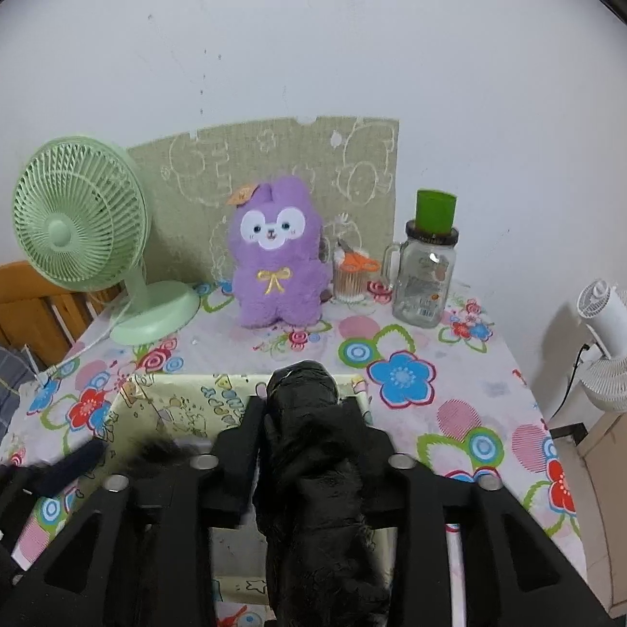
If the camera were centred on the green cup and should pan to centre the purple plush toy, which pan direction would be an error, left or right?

right

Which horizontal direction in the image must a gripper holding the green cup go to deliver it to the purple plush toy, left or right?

left

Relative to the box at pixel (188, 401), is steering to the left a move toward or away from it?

toward

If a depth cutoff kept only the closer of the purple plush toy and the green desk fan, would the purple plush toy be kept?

no

